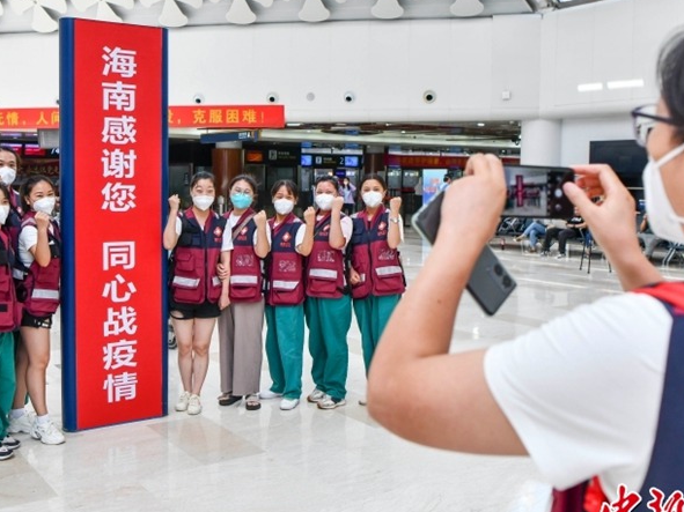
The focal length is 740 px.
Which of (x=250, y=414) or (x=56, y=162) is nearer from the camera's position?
(x=250, y=414)

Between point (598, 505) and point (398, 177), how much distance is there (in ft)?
83.2

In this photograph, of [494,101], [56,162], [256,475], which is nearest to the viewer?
[256,475]

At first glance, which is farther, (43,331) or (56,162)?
(56,162)

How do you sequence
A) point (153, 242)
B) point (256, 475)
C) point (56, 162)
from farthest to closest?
1. point (56, 162)
2. point (153, 242)
3. point (256, 475)

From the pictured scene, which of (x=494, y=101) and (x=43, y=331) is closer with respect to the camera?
(x=43, y=331)

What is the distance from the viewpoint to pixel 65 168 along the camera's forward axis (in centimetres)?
391

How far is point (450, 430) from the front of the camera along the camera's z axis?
0.75m

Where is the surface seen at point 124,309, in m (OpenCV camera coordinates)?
(-1.26, 0.31, 4.20)

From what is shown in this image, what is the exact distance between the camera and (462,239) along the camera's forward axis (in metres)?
0.85

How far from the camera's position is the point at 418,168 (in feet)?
87.5

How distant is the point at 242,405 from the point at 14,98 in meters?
14.9

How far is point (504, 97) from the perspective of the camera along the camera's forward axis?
15418 mm

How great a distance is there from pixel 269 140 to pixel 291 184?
18.1 metres

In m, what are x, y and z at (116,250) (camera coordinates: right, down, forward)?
(-1.28, -0.03, 4.12)

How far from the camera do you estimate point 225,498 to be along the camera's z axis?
328 cm

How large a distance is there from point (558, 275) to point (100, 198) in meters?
9.45

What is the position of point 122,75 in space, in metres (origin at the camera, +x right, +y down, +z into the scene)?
(-1.24, -1.02, 4.05)

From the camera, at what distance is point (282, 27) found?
1613 centimetres

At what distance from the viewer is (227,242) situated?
4624mm

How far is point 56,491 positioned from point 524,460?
7.61 feet

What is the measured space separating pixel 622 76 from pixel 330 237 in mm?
11027

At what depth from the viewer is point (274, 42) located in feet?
53.1
